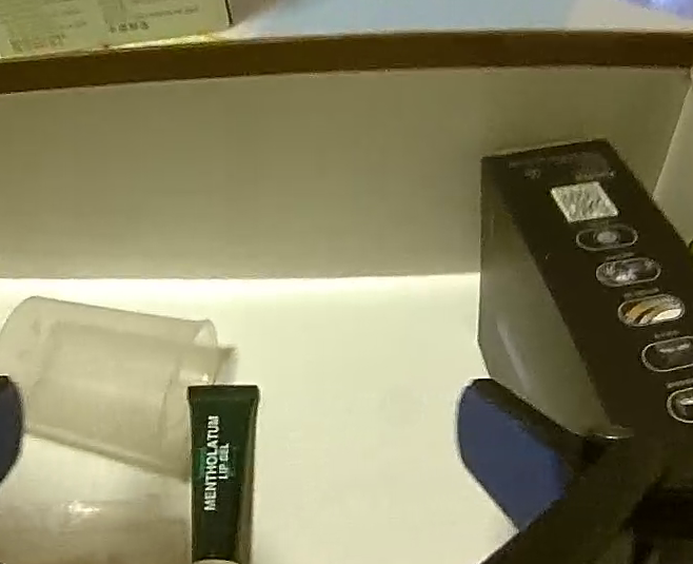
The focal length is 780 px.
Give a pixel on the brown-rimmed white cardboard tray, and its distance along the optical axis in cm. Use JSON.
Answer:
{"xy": [201, 178], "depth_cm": 25.8}

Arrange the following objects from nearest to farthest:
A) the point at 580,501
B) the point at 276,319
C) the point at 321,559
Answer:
the point at 580,501 → the point at 321,559 → the point at 276,319

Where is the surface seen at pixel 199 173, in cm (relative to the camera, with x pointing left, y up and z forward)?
(4.8, 3.6, 25.6)

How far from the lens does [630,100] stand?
0.752 ft

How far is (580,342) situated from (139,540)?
160 millimetres

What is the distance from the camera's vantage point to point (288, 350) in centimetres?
29.1

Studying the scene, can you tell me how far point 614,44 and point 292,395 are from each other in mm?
161

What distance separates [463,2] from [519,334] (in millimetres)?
247

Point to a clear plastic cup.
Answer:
[106, 368]

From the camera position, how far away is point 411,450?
0.27 meters

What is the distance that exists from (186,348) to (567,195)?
14.7 centimetres

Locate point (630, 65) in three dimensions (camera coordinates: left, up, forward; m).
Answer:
(-0.086, 0.062, 0.219)

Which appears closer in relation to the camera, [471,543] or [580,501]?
[580,501]

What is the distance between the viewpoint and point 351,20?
0.40 metres

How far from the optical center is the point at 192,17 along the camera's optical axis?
394 mm

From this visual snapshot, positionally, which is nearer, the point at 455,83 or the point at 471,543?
the point at 455,83

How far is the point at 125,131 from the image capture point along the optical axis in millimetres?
240

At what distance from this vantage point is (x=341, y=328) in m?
0.29

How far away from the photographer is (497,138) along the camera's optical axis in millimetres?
243
